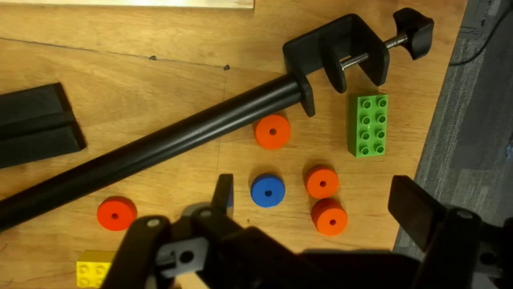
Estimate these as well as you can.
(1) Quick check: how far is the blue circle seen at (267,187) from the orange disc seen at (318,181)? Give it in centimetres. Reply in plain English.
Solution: My estimate is 5.5 centimetres.
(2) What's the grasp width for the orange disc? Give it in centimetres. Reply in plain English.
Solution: I'd estimate 3.6 centimetres.
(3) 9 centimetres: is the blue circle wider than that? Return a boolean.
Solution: False
